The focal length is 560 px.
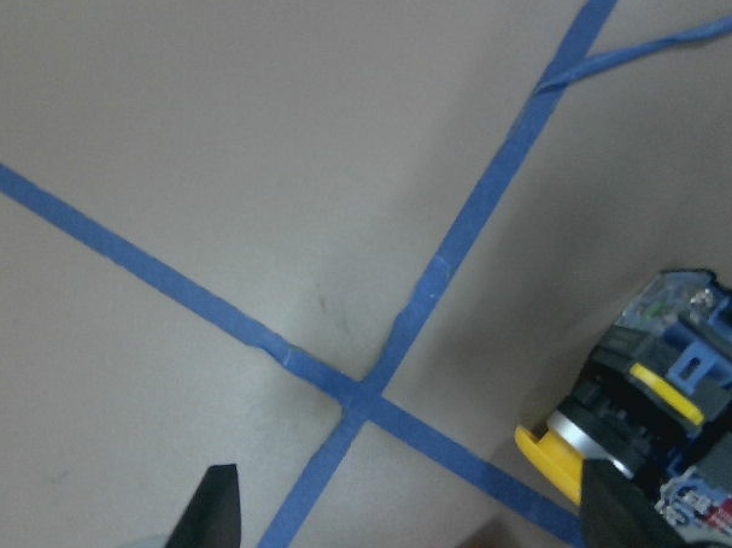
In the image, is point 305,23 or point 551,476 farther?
point 305,23

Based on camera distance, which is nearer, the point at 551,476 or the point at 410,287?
the point at 551,476

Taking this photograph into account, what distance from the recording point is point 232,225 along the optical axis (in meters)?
0.202

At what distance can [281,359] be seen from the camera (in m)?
0.199

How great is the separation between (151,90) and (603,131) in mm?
162

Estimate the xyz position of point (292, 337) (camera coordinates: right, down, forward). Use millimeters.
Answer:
(-26, 23, 199)

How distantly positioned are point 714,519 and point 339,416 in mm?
116

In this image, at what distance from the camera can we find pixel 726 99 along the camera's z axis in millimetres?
189

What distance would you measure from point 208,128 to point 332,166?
4.8 cm

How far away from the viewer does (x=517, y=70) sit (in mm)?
194

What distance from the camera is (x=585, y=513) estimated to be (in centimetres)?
14.3

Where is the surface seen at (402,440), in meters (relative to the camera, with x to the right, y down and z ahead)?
(0.013, 0.058, 0.195)

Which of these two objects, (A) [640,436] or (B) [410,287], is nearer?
(A) [640,436]

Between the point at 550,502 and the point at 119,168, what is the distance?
19.4cm

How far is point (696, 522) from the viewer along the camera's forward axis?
15.8 cm

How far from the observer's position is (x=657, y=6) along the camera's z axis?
191mm

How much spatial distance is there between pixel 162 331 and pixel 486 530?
0.134 m

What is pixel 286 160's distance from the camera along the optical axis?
201 millimetres

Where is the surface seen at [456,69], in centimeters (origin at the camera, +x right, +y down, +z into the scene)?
(3.2, -7.2, 19.6)

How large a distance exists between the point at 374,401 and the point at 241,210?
0.273 feet

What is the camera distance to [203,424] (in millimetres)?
201
